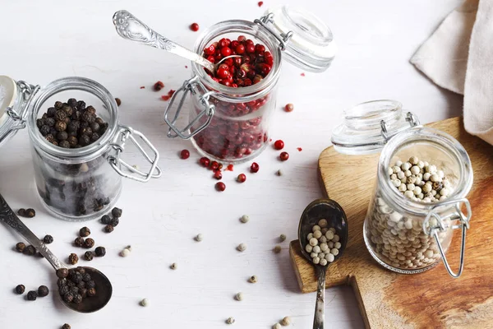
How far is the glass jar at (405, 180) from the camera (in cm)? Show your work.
Opposite edges: (396, 101), (453, 278)
Real span ≈ 10.6 cm
Span in the image = √((453 − 396)² + (278 − 101)²) = 186 px
Focal length ≈ 1130 px
Distance from the camera = focal length × real span / span in the image = 1130 × 10.6 / 186 = 64.4 cm
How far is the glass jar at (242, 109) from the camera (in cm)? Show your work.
Opposite edges: (304, 10), (196, 149)
Real span ≈ 10.6 cm
Span in the image = √((304 − 196)² + (149 − 10)²) = 176 px
Distance from the camera = focal length × real span / span in the image = 1130 × 10.6 / 176 = 68.1 cm
